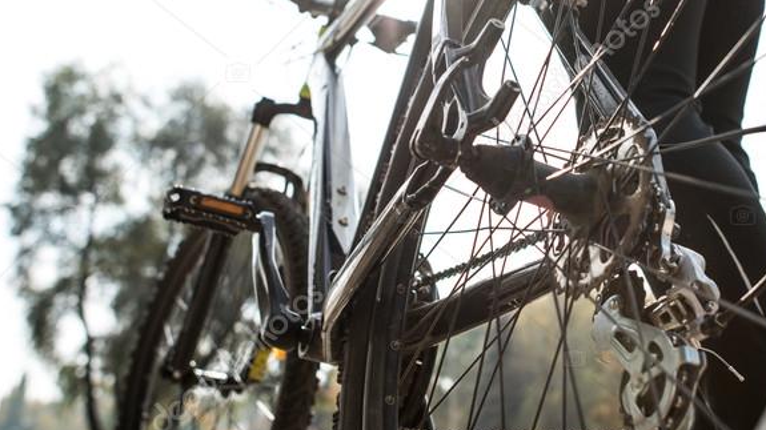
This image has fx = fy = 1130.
d(the front fork near 223,238, the black pants near 690,67): 1.06 m
the front fork length: 0.47 m
the black pants near 690,67 z distance from camera: 1.10 m
